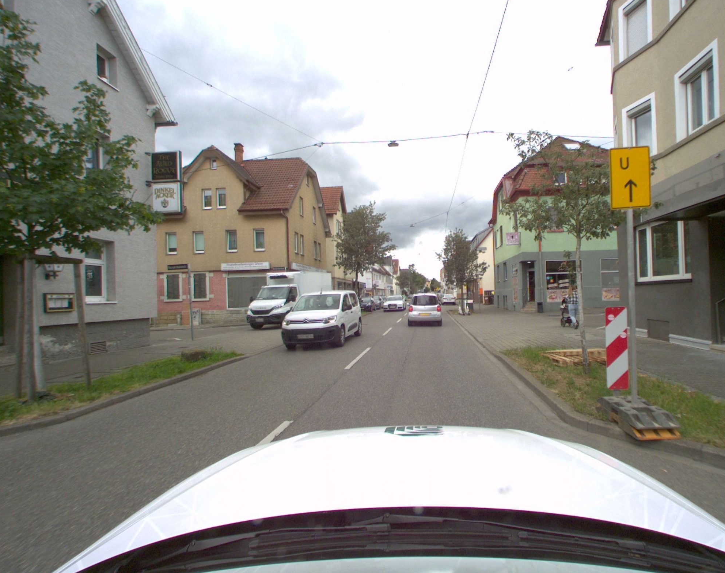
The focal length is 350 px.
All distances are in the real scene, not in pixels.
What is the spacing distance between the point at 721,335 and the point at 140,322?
1631 centimetres

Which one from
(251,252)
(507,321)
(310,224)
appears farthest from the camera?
(310,224)

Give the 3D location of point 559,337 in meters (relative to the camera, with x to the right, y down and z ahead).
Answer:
(6.06, 1.56, 10.16)

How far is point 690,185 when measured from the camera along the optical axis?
5.82 m

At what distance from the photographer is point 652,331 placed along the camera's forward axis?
8889mm

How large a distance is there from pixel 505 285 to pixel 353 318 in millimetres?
19351

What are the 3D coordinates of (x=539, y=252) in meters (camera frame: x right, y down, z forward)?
(11.66, -2.20, 21.91)

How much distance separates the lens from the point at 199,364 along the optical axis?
337 inches

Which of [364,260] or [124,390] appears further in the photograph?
[364,260]

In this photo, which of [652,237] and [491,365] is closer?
[491,365]

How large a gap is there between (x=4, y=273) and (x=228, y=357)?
215 inches

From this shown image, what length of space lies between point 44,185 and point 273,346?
6.77 meters

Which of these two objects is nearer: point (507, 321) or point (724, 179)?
point (724, 179)

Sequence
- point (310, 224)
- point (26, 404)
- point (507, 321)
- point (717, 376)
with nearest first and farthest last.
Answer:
point (717, 376), point (26, 404), point (507, 321), point (310, 224)

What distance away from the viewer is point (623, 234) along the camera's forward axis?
33.3 ft

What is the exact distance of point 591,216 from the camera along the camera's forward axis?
21.4 meters

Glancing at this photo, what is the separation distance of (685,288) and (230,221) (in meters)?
25.0

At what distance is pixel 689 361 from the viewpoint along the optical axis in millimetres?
5997

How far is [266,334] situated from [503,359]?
1133 cm

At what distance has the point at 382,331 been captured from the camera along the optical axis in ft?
48.8

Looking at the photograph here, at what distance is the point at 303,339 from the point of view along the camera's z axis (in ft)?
36.2

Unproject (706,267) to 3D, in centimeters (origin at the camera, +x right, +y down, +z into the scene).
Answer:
(766, -42, 694)

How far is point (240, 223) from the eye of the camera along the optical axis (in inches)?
1006
